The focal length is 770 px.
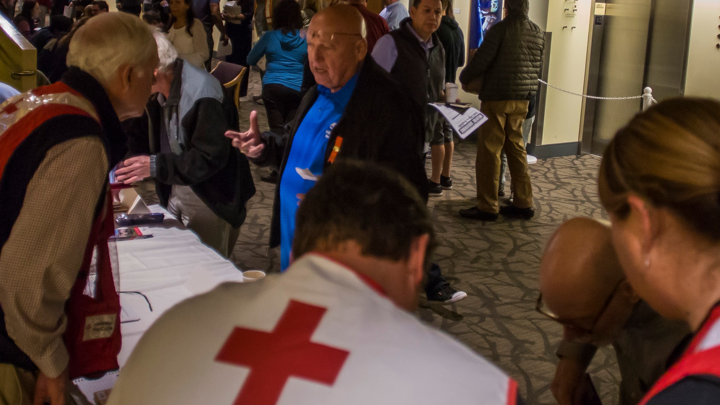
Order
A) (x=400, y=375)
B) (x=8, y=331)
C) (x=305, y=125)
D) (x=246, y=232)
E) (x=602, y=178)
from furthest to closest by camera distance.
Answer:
(x=246, y=232), (x=305, y=125), (x=8, y=331), (x=602, y=178), (x=400, y=375)

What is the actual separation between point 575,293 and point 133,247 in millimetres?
1931

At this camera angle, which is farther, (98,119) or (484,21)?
(484,21)

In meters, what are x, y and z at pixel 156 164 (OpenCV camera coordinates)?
(-0.81, -0.15, 3.05)

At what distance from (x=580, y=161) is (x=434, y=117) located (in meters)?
2.72

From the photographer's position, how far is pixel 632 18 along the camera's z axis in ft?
26.0

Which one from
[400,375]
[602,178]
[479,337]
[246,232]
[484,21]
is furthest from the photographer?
[484,21]

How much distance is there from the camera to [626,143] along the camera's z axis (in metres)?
1.02

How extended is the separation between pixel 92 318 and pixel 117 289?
23.0 inches

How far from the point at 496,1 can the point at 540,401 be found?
236 inches

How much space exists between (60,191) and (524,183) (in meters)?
4.86

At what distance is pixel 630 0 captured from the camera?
7900mm

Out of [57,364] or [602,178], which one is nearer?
[602,178]

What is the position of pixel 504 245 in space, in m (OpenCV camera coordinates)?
(1.00, 0.30, 5.37)

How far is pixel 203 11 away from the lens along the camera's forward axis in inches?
364

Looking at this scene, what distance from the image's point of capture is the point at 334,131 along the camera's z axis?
275cm

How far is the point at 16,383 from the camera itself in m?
1.59

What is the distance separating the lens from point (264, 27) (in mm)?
9285

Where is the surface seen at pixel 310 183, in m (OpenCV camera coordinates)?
(-0.18, -0.07, 2.79)

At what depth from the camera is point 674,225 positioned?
3.27 ft

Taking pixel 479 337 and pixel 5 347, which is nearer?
pixel 5 347

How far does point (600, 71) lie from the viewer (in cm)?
825

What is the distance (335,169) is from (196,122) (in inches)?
83.3
